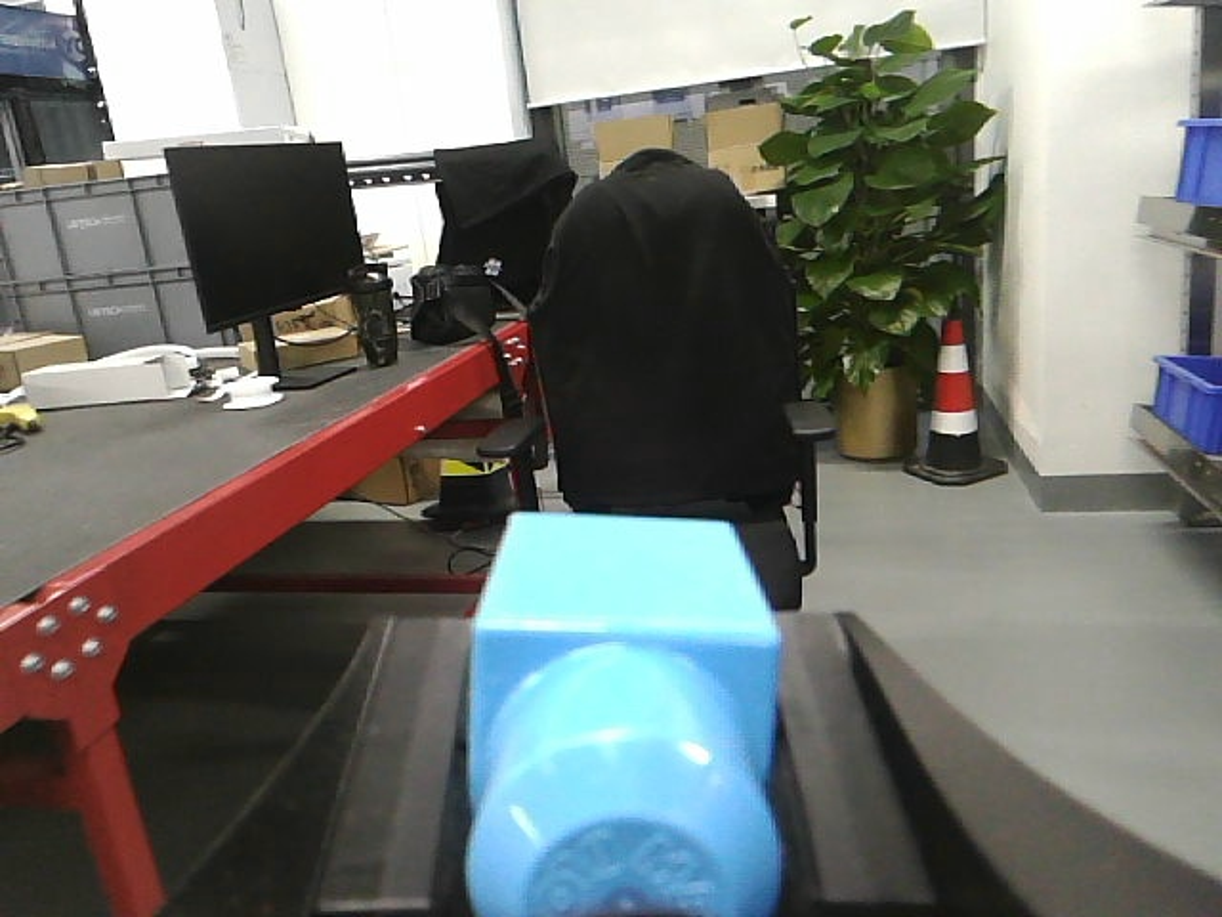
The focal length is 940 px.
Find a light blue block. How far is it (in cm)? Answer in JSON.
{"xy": [621, 726], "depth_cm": 7.9}
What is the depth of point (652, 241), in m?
1.749
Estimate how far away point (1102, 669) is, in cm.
215.6
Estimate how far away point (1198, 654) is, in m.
2.171
